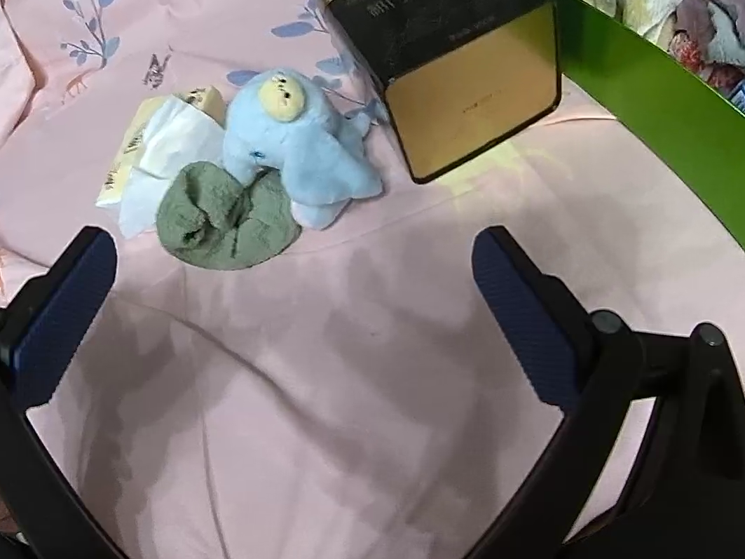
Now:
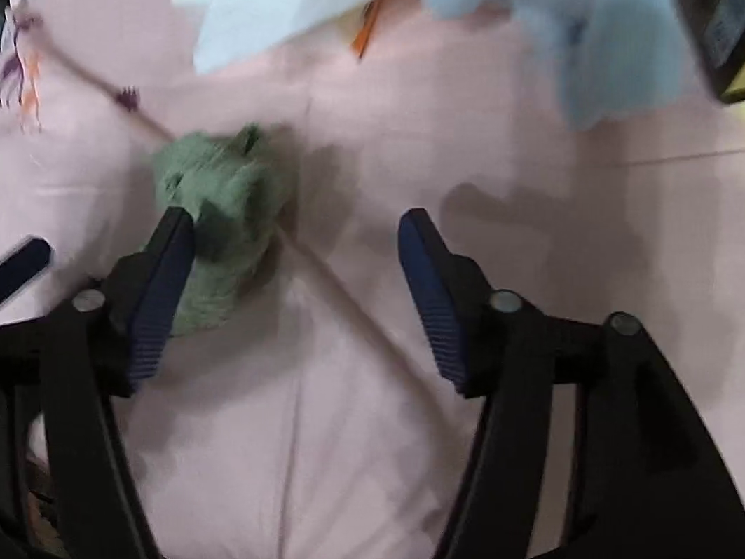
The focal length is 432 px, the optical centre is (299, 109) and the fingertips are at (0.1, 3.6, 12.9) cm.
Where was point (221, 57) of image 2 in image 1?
[130, 235]
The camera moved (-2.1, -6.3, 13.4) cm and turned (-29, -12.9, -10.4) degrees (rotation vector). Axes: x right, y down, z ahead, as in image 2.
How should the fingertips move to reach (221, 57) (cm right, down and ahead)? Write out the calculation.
In image 1: (130, 235)
Lens distortion: too large to triangulate
Depth by eye ≈ 16.2 cm
Right of the camera = (x − centre x) × depth ÷ focal length = (221 − 299) × 16.2 ÷ 432 = -2.9 cm
Down from the camera = (y − centre y) × depth ÷ focal length = (57 − 109) × 16.2 ÷ 432 = -1.9 cm
From the fingertips = (right, down, depth) − fingertips = (-2.9, -1.9, 16.2) − (0.1, 3.6, 12.9) = (-3.0, -5.5, 3.3) cm
Between the fingers? no
